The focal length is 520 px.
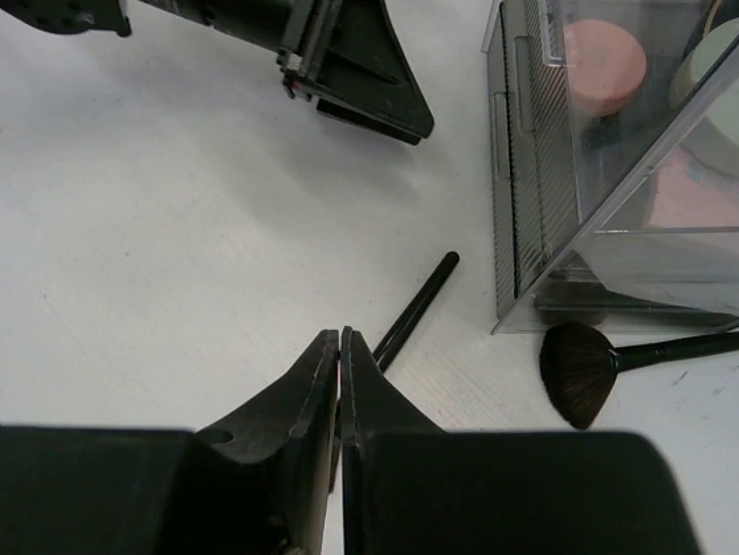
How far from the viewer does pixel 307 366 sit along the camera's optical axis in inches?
4.42

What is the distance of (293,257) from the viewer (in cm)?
38.4

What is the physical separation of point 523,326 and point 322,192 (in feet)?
0.588

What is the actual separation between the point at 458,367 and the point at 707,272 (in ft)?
0.517

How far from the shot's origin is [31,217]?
1.312 feet

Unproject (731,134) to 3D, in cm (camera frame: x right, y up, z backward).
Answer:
(16.6, 6.5, -23.8)

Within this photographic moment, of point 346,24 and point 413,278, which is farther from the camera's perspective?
point 413,278

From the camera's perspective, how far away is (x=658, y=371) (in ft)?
1.148

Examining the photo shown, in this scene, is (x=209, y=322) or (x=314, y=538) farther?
(x=209, y=322)

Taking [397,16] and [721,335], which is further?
[397,16]

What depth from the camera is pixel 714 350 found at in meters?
0.348

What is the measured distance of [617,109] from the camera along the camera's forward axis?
27.4cm

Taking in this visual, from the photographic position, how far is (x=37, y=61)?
1.493 ft

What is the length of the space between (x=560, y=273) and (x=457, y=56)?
0.269 meters

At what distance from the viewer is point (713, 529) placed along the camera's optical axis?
12.42 inches

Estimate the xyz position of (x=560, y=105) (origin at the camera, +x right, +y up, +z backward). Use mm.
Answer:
(91, 82, -248)

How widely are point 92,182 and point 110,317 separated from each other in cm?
11.8

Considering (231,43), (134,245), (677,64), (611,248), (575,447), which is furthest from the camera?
(231,43)

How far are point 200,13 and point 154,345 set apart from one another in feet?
0.726

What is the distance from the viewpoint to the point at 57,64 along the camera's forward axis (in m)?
0.453

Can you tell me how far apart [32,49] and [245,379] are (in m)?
0.367

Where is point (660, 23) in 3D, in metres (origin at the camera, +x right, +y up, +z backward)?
(0.166, 0.145, -0.298)

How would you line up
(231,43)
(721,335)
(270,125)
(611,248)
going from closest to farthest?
(611,248) < (721,335) < (270,125) < (231,43)
